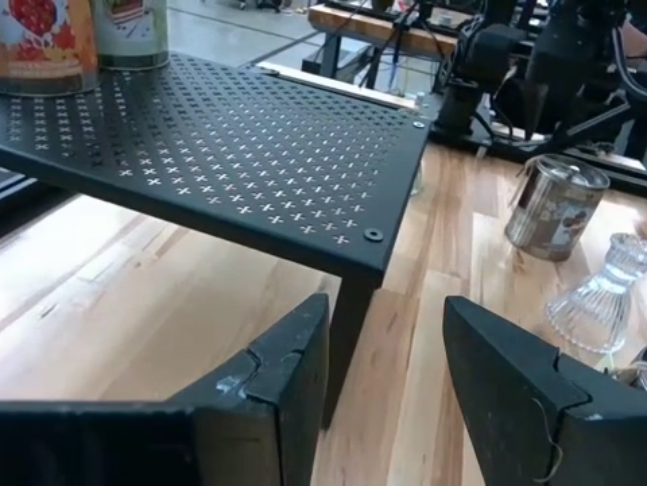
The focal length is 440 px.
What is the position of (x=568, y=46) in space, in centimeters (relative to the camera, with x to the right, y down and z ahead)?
(21.1, -17.0, 36.4)

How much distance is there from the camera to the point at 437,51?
1899 millimetres

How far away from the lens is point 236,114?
314 mm

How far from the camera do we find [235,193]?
22.0cm

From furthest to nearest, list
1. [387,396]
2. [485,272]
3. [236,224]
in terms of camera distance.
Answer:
[485,272]
[387,396]
[236,224]

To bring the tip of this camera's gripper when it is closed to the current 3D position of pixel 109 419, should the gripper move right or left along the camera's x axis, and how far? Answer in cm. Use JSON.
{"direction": "left", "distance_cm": 3.4}

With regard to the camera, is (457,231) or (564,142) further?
(564,142)

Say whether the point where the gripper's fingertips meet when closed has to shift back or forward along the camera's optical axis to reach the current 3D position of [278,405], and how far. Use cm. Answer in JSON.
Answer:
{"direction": "back", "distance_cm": 4.9}

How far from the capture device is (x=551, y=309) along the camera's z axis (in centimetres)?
39.9

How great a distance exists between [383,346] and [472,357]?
25.7 centimetres

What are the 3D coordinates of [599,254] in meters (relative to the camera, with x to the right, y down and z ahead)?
(0.332, 0.014, 0.504)

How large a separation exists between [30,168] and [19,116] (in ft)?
0.18

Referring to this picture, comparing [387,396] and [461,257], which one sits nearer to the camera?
[387,396]

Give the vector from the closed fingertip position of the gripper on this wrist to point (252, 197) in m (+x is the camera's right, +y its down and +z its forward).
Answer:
(-0.051, -0.043, 0.110)

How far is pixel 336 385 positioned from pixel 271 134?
0.17m

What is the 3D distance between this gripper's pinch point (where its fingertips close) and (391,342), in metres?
0.24

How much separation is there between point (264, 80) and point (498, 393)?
0.37 meters

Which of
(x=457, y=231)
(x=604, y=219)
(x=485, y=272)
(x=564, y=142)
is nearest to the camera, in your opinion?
(x=485, y=272)

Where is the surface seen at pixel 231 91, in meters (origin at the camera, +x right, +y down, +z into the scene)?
(-0.073, -0.121, 0.353)

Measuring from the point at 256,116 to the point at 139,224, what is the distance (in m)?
0.18

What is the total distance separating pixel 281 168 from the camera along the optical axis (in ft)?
0.82

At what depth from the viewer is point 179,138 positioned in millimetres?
266

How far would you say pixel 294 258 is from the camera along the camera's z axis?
0.662 feet

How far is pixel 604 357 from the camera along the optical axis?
35.8 centimetres

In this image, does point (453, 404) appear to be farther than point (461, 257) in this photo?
No

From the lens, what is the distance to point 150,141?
0.26 metres

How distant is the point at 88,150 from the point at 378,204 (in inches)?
6.10
